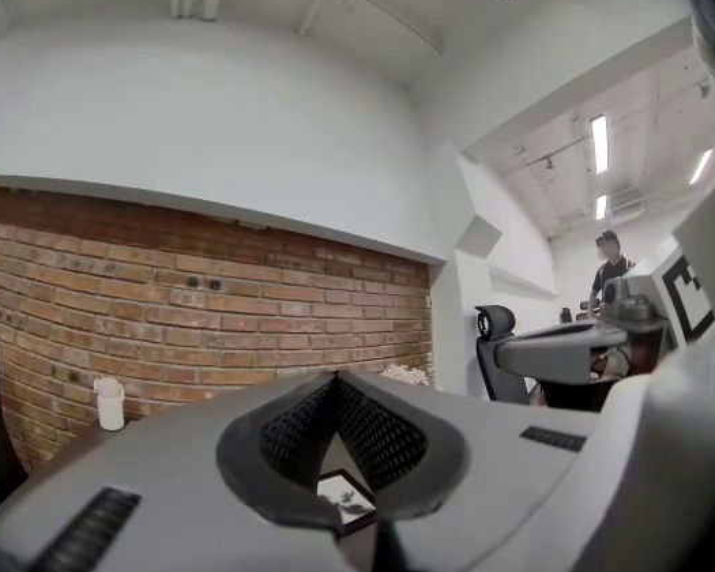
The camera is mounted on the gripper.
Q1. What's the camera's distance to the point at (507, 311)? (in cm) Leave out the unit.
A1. 102.7

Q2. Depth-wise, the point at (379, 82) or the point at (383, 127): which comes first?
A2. point at (383, 127)

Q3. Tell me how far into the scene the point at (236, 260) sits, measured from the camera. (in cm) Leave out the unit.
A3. 63.3

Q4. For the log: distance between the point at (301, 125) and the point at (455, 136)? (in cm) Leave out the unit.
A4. 109.2

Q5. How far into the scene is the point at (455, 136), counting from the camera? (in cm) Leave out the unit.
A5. 116.7

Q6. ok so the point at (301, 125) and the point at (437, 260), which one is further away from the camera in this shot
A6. point at (437, 260)

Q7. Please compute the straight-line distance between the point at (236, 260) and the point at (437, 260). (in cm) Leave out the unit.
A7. 98.2

